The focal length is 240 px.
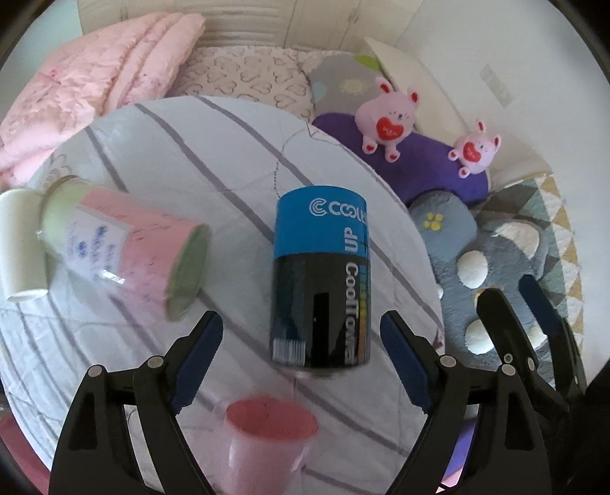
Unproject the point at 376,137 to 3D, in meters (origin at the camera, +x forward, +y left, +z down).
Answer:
(0.407, -0.152, -0.222)

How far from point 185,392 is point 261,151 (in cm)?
19.8

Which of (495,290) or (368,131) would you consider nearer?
(495,290)

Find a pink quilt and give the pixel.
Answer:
(87, 87)

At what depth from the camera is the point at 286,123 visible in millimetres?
222

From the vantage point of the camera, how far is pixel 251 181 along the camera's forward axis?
7.58 inches

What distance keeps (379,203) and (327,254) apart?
4.75 inches

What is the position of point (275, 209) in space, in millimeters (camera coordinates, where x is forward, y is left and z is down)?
(191, 20, -33)

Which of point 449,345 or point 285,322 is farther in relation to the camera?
point 449,345

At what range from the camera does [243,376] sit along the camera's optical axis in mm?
150

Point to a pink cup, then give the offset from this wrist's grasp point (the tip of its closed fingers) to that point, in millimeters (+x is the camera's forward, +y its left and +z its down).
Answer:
(268, 437), offset (-35, 16, 66)

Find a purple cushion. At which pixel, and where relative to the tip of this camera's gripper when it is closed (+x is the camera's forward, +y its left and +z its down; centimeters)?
(423, 160), offset (34.4, -29.4, -24.8)

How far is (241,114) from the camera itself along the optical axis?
211 millimetres

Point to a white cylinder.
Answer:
(19,247)

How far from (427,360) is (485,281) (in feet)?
1.863

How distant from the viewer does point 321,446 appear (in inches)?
5.64

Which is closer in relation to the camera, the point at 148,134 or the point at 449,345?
the point at 148,134

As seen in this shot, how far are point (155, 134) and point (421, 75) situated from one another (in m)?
1.346

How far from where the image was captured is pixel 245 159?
7.76 inches

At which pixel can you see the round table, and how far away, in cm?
[183, 152], 18.4 cm

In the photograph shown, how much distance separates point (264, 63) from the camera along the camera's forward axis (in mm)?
848

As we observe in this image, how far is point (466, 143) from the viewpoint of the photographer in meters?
0.460
